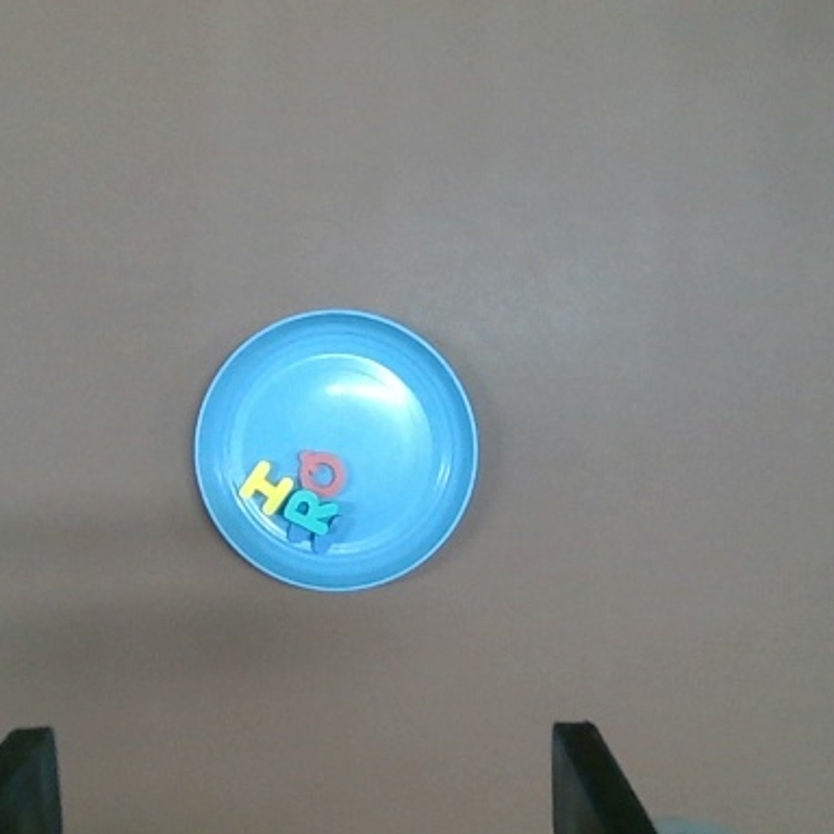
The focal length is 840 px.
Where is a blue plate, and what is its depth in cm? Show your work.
Position in the image: (355, 415)
Edges: (196, 450), (476, 450)
Apparent size = 476 - 196 = 280 px
Actual size: about 19.6 cm
Distance from the camera = focal length * actual size / apparent size = 840 * 19.6 / 280 = 58.8 cm
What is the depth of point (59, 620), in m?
0.61
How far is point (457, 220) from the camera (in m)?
0.60
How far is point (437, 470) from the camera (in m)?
0.60
